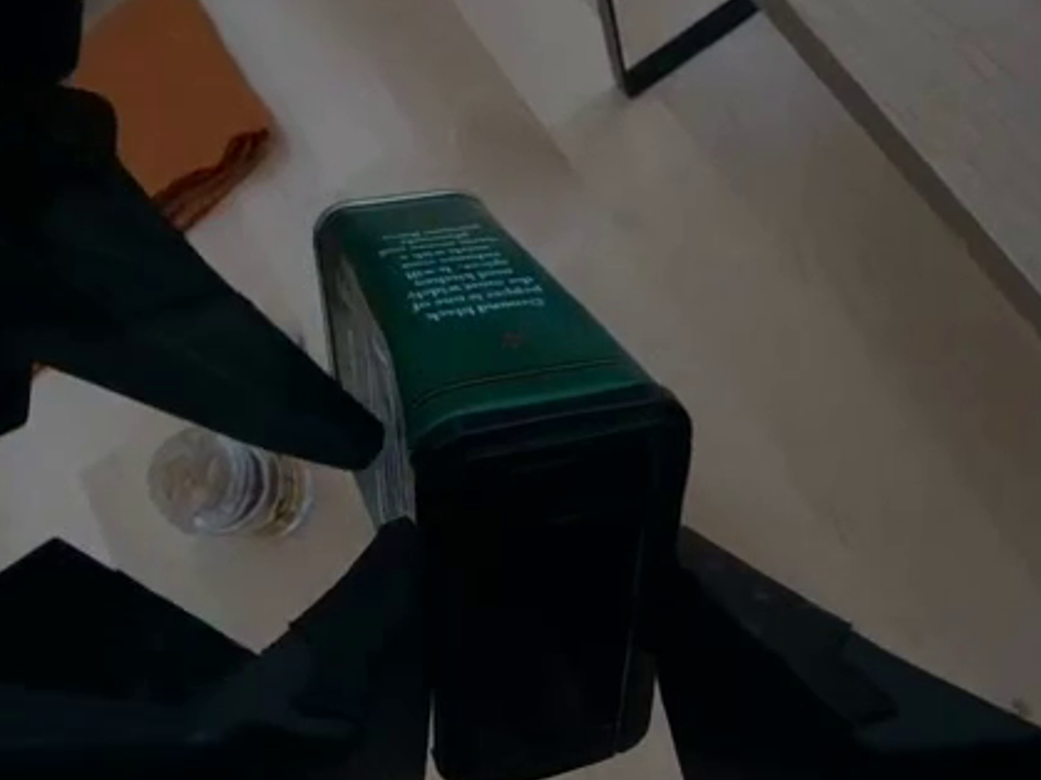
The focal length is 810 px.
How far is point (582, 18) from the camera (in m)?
0.332
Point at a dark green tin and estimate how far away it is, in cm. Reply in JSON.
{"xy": [530, 465], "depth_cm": 8.3}
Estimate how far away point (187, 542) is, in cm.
34.7
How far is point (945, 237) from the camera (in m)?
0.277
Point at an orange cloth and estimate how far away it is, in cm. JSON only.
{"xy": [155, 58], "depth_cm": 38.2}
